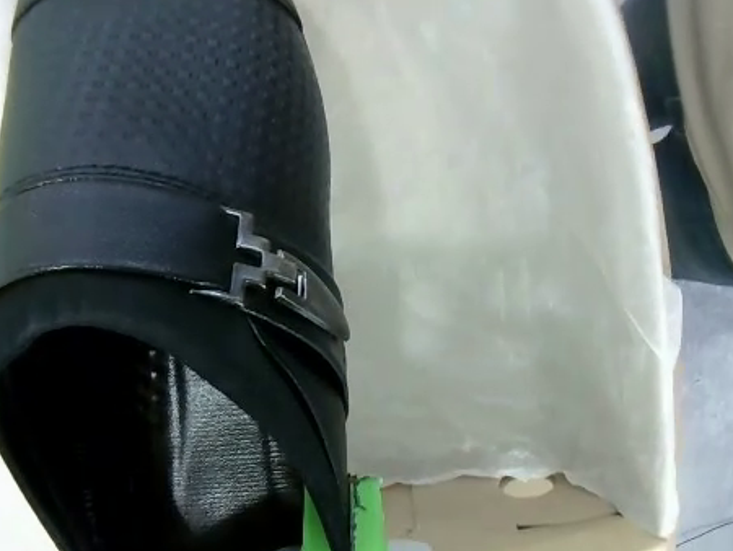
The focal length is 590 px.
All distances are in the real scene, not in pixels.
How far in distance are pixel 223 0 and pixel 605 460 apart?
0.233 meters

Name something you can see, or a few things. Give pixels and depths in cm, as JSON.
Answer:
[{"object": "shoe", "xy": [155, 163], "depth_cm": 10.6}]

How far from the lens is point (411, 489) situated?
0.304 meters

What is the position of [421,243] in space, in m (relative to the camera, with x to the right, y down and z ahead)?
(0.028, -0.017, 0.307)

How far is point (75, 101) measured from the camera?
0.108 metres

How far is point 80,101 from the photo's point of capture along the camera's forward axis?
0.108 metres

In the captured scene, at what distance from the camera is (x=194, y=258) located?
9.8cm

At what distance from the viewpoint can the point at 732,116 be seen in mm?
353

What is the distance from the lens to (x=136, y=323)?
0.088 meters

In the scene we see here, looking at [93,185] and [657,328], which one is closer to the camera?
[93,185]

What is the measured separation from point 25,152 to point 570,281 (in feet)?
0.745

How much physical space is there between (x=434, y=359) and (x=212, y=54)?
225 mm

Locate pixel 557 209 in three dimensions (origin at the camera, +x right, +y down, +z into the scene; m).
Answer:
(0.088, -0.031, 0.264)

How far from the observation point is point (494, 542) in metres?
0.239

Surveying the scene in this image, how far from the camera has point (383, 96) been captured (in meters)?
0.298

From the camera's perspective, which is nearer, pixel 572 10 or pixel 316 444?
pixel 316 444

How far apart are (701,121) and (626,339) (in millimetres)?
273

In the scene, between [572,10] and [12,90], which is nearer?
[12,90]
